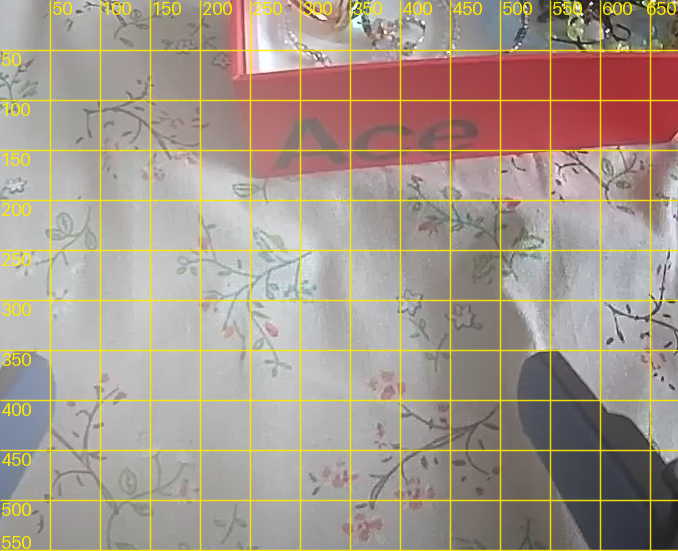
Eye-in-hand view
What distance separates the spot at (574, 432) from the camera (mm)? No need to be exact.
Roughly 91 mm from the viewpoint.
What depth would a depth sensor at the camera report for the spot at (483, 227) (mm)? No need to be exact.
That's 180 mm.
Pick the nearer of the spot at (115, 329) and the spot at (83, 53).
That's the spot at (115, 329).
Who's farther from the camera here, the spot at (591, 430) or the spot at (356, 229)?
The spot at (356, 229).
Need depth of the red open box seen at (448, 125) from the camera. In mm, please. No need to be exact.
Depth: 176 mm.
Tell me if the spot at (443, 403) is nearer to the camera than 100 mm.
no
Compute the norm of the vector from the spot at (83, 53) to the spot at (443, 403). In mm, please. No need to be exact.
Roughly 194 mm.
